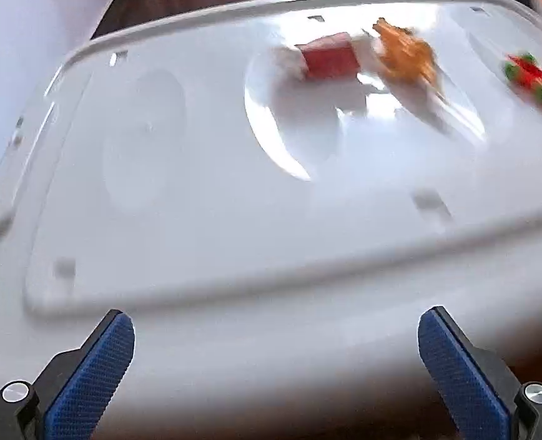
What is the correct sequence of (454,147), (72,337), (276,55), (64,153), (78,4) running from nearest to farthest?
1. (72,337)
2. (454,147)
3. (64,153)
4. (276,55)
5. (78,4)

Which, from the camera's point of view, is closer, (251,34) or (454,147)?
(454,147)

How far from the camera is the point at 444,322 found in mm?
96

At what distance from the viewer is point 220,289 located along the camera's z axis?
204mm

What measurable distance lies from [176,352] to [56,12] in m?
1.135

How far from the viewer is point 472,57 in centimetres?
33.3

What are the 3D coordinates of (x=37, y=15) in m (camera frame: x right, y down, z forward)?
(-0.619, -0.532, 0.768)

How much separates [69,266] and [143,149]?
110mm

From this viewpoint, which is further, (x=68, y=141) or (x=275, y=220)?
(x=68, y=141)

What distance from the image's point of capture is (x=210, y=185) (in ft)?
0.833

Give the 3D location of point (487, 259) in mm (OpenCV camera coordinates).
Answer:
(123, 23, 193)

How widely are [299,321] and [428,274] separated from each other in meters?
0.075

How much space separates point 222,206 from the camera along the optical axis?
0.794 ft

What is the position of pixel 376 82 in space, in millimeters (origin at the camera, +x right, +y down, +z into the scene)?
(92, -120, 313)

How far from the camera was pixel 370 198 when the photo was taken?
23.3cm

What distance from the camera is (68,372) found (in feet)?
0.251

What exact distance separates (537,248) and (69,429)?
9.54 inches

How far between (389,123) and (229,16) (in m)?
0.268

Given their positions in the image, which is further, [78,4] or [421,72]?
[78,4]

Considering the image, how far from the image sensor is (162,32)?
1.379 feet

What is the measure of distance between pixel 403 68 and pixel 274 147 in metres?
0.134

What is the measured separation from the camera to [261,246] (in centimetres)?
21.9

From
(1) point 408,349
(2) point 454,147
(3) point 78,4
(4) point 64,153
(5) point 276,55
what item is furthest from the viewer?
(3) point 78,4
